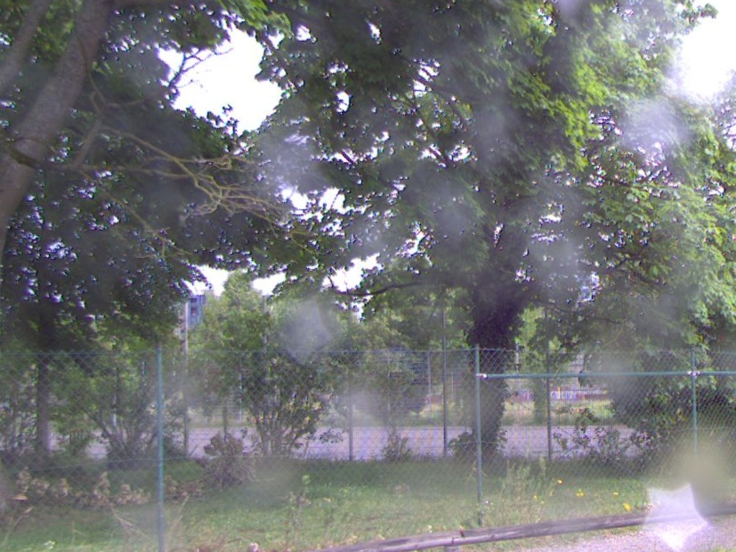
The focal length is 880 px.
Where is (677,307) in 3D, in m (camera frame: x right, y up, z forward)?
(4.64, -0.44, 12.69)

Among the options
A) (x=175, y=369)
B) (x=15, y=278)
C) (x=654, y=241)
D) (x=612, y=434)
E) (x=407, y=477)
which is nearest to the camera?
(x=654, y=241)

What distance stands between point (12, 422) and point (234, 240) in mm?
10655

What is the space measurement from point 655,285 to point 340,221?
21.5ft

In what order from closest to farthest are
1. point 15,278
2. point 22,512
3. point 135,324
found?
point 22,512
point 15,278
point 135,324

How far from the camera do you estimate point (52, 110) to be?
11.2 m

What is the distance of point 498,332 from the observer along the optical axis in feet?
55.5

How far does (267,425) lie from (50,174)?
695 cm

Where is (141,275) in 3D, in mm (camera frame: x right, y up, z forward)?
(-4364, -32, 18030)

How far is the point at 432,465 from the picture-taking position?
15142 millimetres

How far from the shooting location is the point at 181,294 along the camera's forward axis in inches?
777

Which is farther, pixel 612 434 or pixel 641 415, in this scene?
pixel 612 434

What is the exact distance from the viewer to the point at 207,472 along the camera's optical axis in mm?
14780

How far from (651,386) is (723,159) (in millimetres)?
3685

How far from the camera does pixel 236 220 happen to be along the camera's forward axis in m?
14.1

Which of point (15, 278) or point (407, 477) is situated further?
point (15, 278)

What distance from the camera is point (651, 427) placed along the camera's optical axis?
1431 centimetres

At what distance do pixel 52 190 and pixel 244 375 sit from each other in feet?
17.7

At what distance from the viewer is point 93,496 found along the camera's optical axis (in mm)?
11974

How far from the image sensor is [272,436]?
19.5 meters

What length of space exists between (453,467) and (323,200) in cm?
594

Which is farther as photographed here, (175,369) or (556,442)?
(175,369)

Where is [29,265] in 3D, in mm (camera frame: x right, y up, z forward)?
(-6040, 130, 16897)
